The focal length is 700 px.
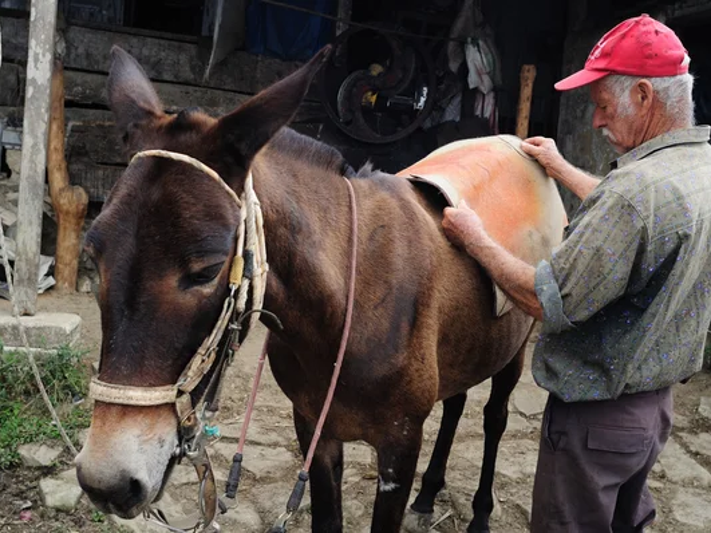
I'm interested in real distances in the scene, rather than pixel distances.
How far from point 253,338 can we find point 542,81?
5503 mm

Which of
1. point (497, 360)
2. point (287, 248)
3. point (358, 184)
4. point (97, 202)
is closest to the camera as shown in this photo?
point (287, 248)

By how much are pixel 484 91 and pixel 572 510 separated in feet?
22.6

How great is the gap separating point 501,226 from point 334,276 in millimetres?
1158

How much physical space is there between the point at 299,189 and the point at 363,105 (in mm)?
6310

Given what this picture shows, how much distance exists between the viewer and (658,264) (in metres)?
1.94

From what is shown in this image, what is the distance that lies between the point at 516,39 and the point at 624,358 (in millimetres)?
7782

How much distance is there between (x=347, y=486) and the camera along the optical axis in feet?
13.0

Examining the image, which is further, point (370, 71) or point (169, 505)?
point (370, 71)

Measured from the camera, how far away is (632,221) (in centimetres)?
190

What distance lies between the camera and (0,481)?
3671mm

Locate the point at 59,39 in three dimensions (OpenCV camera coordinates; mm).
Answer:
(-3176, -2436, 7474)

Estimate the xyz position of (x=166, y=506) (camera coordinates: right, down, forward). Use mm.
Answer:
(-967, 1232, 3567)

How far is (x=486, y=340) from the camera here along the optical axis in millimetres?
2987

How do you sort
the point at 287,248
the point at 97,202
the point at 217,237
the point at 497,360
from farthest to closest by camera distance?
the point at 97,202 > the point at 497,360 > the point at 287,248 > the point at 217,237

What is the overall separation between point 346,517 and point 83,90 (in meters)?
5.93

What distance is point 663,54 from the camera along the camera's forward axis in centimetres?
199

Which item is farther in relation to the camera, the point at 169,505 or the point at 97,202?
the point at 97,202

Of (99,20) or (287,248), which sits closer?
(287,248)

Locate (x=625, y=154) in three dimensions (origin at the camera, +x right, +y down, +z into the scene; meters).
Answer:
(0.83, -0.34, 2.12)

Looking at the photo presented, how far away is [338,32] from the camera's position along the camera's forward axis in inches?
319

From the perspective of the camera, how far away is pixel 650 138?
2.11m

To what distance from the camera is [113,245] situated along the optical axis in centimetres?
170
